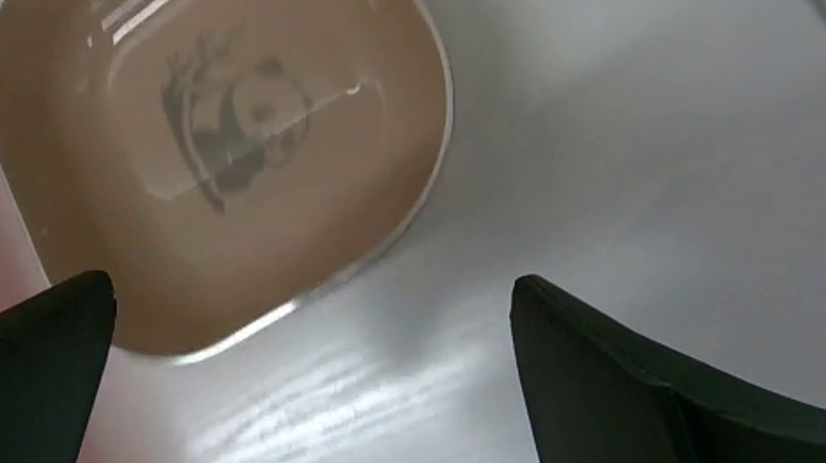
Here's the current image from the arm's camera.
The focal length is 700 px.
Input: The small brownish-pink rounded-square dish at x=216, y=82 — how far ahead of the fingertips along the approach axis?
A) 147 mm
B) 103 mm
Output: B)
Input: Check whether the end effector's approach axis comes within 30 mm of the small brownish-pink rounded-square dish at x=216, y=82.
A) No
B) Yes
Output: A)
